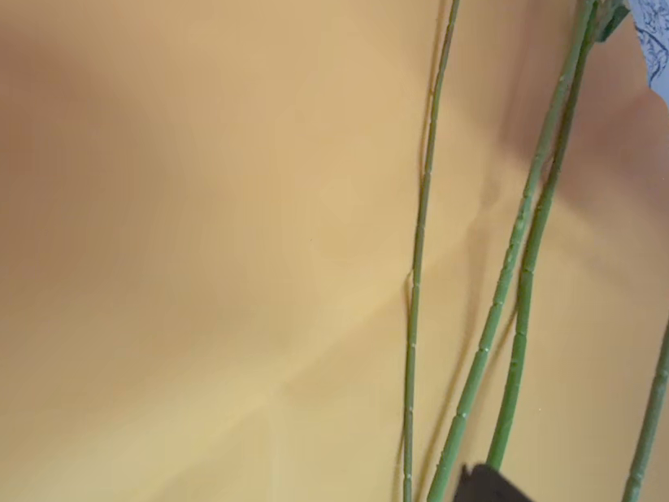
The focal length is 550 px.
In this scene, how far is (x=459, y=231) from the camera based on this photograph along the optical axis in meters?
0.305

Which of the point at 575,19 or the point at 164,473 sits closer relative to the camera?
the point at 164,473

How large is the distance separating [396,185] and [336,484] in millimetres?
122

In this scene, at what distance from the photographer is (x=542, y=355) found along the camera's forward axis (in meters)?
0.360

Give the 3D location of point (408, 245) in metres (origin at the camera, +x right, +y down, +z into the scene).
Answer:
(0.031, -0.004, 0.274)

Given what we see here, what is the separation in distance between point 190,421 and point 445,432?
144mm

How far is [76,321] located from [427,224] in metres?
0.179

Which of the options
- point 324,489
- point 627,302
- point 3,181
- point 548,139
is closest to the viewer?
point 3,181

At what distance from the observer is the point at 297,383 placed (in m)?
0.221

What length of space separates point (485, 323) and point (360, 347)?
0.096 metres

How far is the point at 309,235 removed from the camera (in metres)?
0.226

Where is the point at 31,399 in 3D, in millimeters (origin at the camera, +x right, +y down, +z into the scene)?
(-86, 40, 145)

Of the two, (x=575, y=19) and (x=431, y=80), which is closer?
(x=431, y=80)

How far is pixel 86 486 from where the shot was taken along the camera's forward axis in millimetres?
158

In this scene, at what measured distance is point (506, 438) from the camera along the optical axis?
0.317 meters

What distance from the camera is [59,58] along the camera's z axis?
149 mm

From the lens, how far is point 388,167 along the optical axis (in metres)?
0.264

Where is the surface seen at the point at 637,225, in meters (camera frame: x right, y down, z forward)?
(0.209, -0.022, 0.471)

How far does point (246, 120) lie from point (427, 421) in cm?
15.7

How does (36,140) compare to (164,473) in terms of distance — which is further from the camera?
(164,473)

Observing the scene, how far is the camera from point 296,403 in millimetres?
220

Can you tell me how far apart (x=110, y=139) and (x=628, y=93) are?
42.9cm

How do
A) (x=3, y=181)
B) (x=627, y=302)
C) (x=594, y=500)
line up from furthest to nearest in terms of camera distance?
(x=627, y=302), (x=594, y=500), (x=3, y=181)
